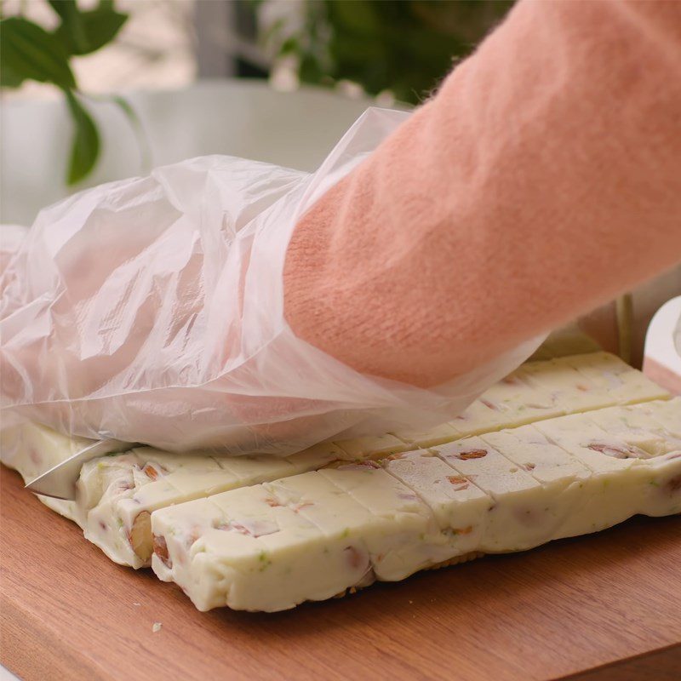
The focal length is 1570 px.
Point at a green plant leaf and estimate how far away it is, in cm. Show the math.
Location: (82, 140)
Edges: (71, 90), (82, 178)
Size in pixels = √((82 − 71)² + (178 − 90)²) = 89 px
Real size ≈ 6.2 cm
Depth = focal length × real size ÷ size in pixels = 1570 × 6.2 ÷ 89 = 109.4 cm
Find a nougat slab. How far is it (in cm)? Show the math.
Location: (208, 475)
Edges: (50, 506), (638, 373)
Size in pixels = √((638 − 50)² + (506 − 373)²) = 603 px
Real size ≈ 26.4 cm
Depth = focal length × real size ÷ size in pixels = 1570 × 26.4 ÷ 603 = 68.7 cm
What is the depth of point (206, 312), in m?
0.67
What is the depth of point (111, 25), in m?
1.08
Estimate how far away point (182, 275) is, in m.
0.69
